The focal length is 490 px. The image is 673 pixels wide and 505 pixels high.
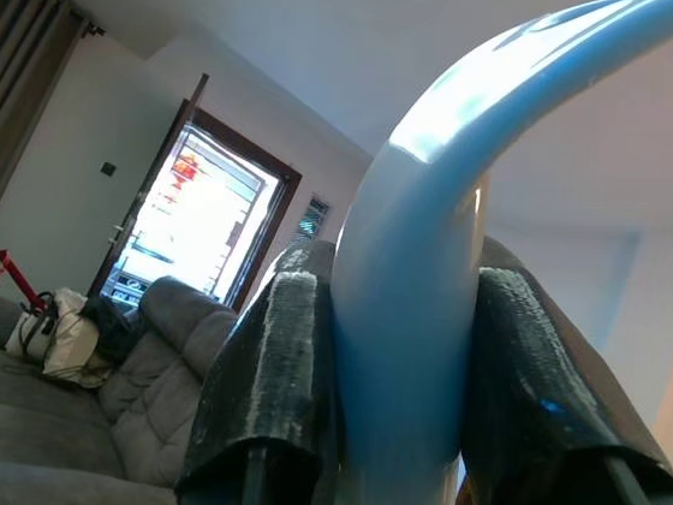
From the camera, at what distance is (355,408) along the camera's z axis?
7.2 centimetres

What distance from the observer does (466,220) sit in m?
0.063

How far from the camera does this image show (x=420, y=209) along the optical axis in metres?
0.061

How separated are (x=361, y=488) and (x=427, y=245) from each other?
0.041 m

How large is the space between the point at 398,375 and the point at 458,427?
14 millimetres

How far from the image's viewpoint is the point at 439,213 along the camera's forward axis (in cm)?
6.1

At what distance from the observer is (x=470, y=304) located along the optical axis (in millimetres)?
68

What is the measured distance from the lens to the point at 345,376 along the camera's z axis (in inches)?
2.78

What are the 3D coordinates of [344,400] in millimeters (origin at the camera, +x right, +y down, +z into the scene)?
(1, 22, 72)

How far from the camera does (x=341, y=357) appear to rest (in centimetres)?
7.0

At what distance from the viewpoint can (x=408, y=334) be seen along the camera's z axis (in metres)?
0.066

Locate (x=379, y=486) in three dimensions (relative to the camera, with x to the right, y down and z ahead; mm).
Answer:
(7, 36, 75)

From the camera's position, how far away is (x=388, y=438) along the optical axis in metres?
0.072

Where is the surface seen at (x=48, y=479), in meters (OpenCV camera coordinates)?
(-0.513, 0.403, 0.845)

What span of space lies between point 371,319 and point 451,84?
0.035 meters
